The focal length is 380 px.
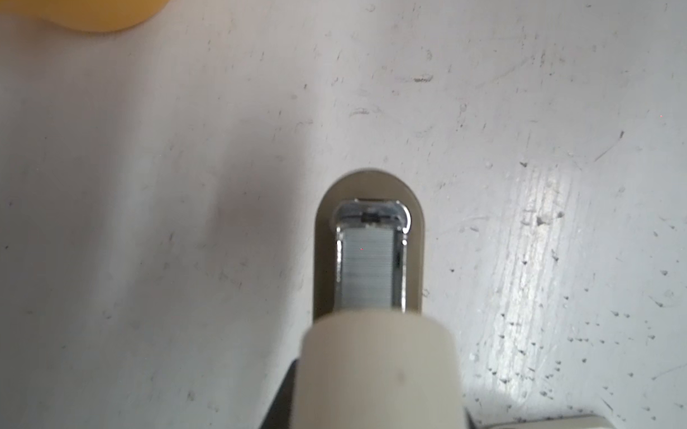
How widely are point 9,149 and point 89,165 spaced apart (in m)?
0.036

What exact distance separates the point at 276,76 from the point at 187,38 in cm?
4.3

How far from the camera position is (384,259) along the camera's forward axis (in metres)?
0.085

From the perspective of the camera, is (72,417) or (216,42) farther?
(72,417)

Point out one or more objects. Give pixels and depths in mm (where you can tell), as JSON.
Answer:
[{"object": "cream lid", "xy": [376, 401]}, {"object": "small taupe stapler", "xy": [368, 251], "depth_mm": 85}]

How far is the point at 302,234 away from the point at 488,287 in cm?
8.7

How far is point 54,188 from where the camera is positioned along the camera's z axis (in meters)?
0.176

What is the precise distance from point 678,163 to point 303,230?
0.572 feet

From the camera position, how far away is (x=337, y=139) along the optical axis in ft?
0.551

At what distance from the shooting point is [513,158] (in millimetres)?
166

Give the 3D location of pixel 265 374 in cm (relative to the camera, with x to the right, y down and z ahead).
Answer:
(-3.4, 6.5, 18.2)

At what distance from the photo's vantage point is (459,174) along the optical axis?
0.168 metres

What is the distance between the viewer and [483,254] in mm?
171

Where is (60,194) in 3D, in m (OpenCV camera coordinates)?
(-0.126, -0.009, 0.176)

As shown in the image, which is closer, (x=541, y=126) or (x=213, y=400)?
(x=541, y=126)

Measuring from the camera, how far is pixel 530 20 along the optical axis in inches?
6.21

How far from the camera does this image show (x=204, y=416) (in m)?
0.185
